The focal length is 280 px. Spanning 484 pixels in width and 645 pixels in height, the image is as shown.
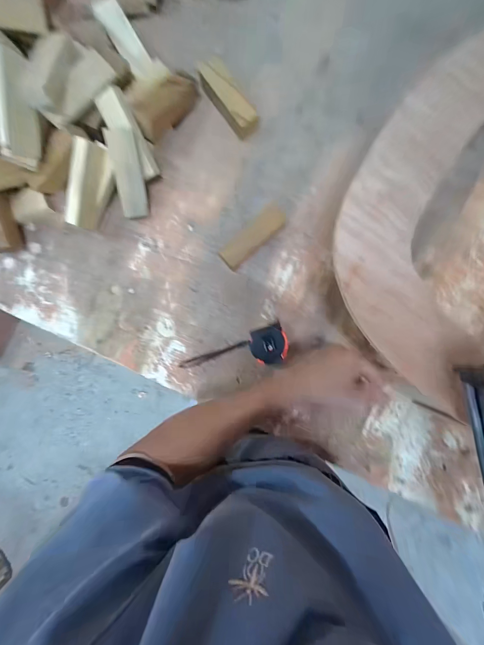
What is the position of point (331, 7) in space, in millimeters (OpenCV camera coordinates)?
(162, -574, 501)

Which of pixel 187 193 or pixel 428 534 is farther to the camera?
pixel 428 534

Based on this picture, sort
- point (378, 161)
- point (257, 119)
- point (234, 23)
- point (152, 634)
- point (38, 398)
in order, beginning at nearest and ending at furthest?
1. point (152, 634)
2. point (378, 161)
3. point (257, 119)
4. point (234, 23)
5. point (38, 398)

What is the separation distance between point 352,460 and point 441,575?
148.3 centimetres

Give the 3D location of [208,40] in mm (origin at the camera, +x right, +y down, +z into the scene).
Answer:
(-64, -540, 528)

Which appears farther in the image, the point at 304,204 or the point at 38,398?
the point at 38,398

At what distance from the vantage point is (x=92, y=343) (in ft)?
1.625

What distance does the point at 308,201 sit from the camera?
0.504m

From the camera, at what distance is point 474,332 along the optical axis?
0.502 meters

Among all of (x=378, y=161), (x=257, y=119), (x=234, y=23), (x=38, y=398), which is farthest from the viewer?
(x=38, y=398)

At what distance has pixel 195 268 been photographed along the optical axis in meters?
0.505

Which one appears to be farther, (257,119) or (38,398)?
(38,398)

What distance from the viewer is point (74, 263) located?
496 mm

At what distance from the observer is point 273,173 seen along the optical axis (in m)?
0.507

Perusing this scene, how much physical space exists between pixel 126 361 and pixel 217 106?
47.8cm

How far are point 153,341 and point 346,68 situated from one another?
0.622 m

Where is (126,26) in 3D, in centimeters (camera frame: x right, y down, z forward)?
(-19.6, -50.2, 46.8)

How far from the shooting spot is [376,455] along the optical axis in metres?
0.502

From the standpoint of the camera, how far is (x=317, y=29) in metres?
0.512

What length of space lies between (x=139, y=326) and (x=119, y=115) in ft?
1.110

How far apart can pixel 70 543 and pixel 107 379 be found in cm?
116.3

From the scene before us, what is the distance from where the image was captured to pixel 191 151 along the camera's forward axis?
1.626ft

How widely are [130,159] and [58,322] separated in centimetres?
30.8
